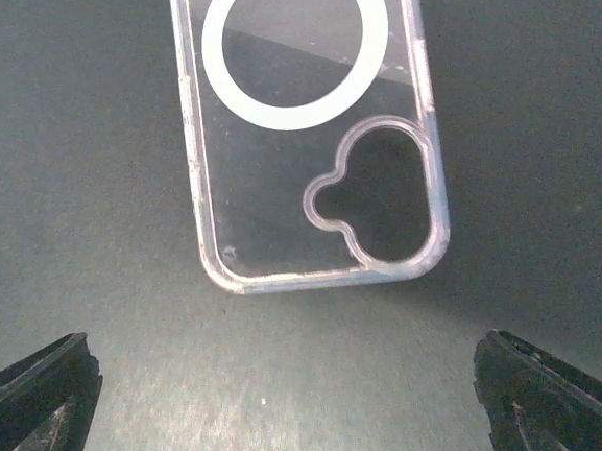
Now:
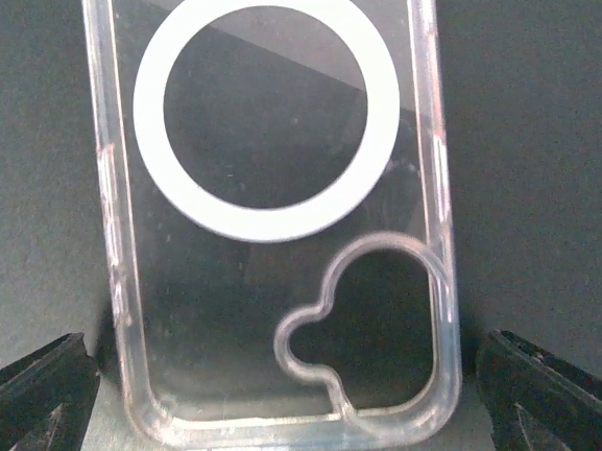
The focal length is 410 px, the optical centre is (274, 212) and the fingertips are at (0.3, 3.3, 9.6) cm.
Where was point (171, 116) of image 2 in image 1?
[227, 49]
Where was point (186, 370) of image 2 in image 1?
[241, 229]
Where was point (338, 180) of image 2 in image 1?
[344, 80]
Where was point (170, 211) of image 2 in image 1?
[228, 114]
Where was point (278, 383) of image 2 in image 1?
[308, 242]
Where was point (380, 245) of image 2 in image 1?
[378, 125]
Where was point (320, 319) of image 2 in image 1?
[336, 183]
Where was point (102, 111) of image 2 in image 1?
[181, 51]
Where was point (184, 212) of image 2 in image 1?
[237, 114]
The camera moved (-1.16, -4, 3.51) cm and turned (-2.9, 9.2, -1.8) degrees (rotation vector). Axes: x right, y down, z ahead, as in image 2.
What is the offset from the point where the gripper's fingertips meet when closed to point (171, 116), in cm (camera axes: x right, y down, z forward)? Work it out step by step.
Match in image 1: (227, 49)
Lens distortion: small
Corrected for the turn = (227, 49) rotated by (2.9, -9.2, 1.8) degrees = (162, 16)
Disparity in y = 16 - 116 = -100 px
Pixels from centre = 16 - 212 = -196 px
Depth = (focal length * move down - pixels from centre * move ahead) / disparity = (410 * (-4) - (-196) * 3.51) / (-100) = (-1640 - (-687.96)) / (-100) = -952.04 / (-100) = 9.5 cm
Right of the camera = (x - centre x) * depth / focal length = (171 - 274) * 9.5 / 410 = -2.4 cm
Down from the camera = (y - centre y) * depth / focal length = (116 - 212) * 9.5 / 410 = -2.2 cm
From the fingertips = (right, down, depth) - fingertips = (-2.4, -2.2, 9.5) - (0.3, 3.3, 9.6) = (-2.7, -5.5, -0.1) cm
Would the fingertips close on that exact spot? no
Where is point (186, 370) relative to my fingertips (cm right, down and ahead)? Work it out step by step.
Match in image 1: (241, 229)
Lens distortion: small
Corrected for the turn = (241, 229) rotated by (2.9, -9.2, 1.8) degrees = (173, 206)
Disparity in y = 206 - 370 = -164 px
Pixels from centre = 206 - 212 = -6 px
Depth = (focal length * move down - pixels from centre * move ahead) / disparity = (410 * (-4) - (-6) * 3.51) / (-164) = (-1640 - (-21.06)) / (-164) = -1618.94 / (-164) = 9.9 cm
Right of the camera = (x - centre x) * depth / focal length = (186 - 274) * 9.9 / 410 = -2.1 cm
Down from the camera = (y - centre y) * depth / focal length = (370 - 212) * 9.9 / 410 = 3.8 cm
From the fingertips = (right, down, depth) - fingertips = (-2.1, 3.8, 9.9) - (0.3, 3.3, 9.6) = (-2.4, 0.5, 0.3) cm
Would the fingertips close on that exact spot? maybe
